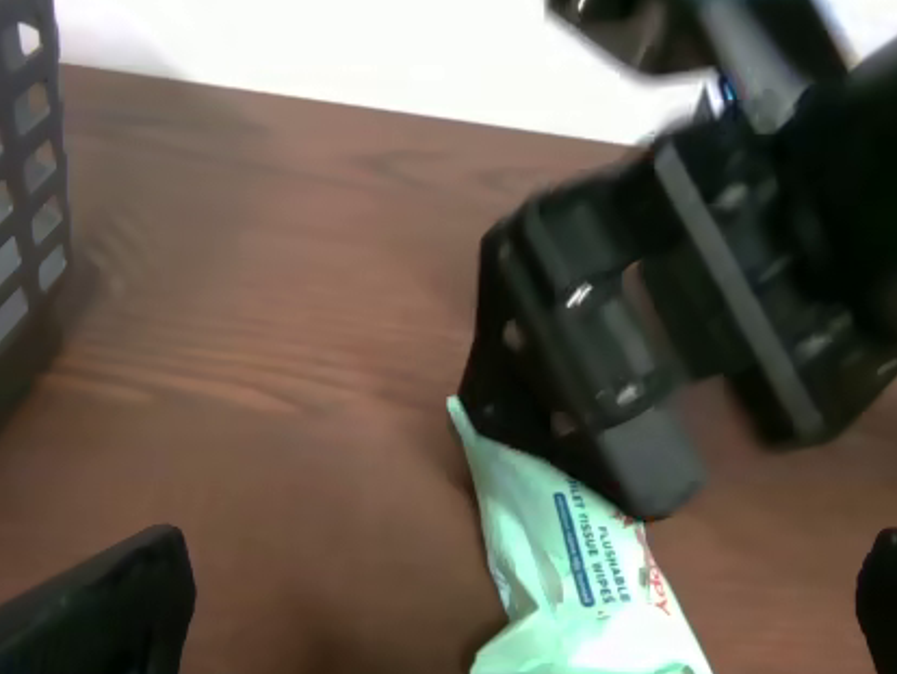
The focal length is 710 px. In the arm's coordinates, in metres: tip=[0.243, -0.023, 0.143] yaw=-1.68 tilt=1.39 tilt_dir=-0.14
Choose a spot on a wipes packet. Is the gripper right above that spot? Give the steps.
Wipes packet: at (599, 638)
Spot straight below the gripper: below the picture
Gap right in the picture ≈ 0.052 m
Gap up in the picture ≈ 0.065 m
Picture right, in the arm's axes = (cos(yaw), sin(yaw)) = (cos(-1.68), sin(-1.68)) = (-0.109, -0.994)
Picture up, in the arm's axes = (-sin(yaw), cos(yaw)) = (0.994, -0.109)
Move = gap right · picture right + gap up · picture up = 0.052 · (-0.109, -0.994) + 0.065 · (0.994, -0.109) = (0.059, -0.059) m
Target = tip + move = (0.243, -0.023) + (0.059, -0.059) = (0.302, -0.082) m
Distance to move = √(0.059² + (-0.059)²) = 0.083 m
Lined up (within 0.02 m)? 0.083 ≥ 0.02, so no
